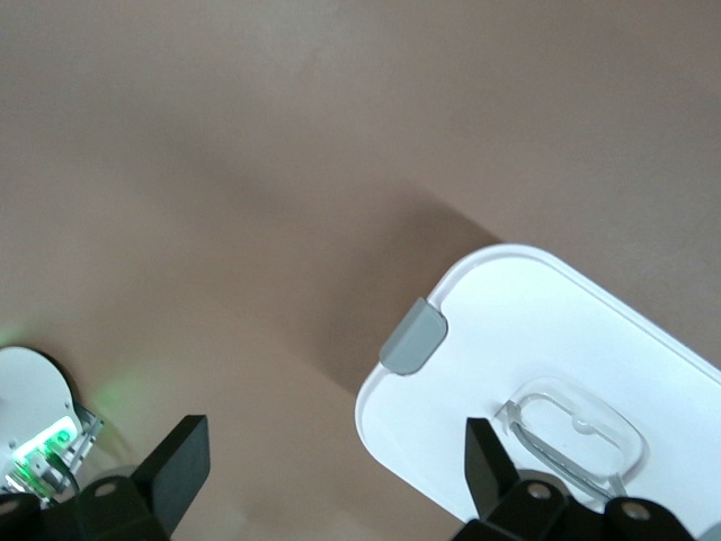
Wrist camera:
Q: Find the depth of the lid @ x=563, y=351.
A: 35.1 centimetres.
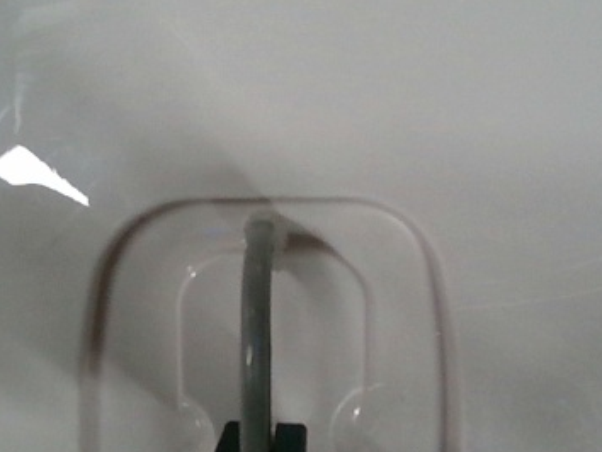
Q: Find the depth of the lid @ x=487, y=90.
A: 16.6 centimetres.
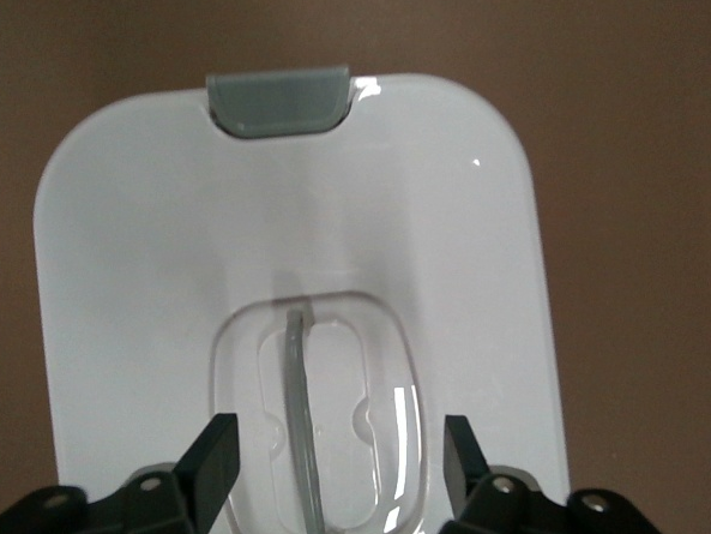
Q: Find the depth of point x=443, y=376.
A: 22.0 centimetres.
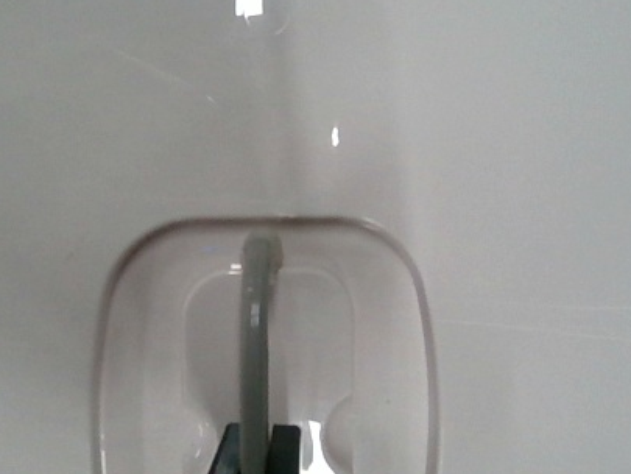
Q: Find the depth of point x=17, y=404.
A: 16.0 centimetres.
